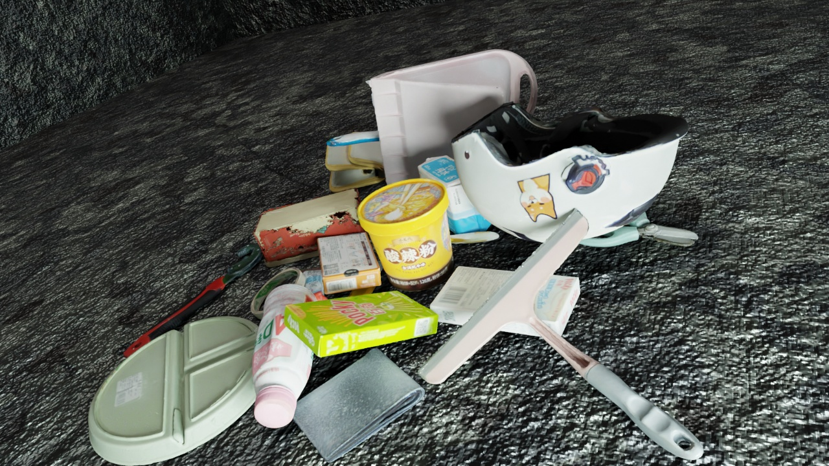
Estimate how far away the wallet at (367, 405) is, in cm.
61.9
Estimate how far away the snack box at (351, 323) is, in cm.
67.4
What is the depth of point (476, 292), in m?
0.68
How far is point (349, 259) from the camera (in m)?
0.82
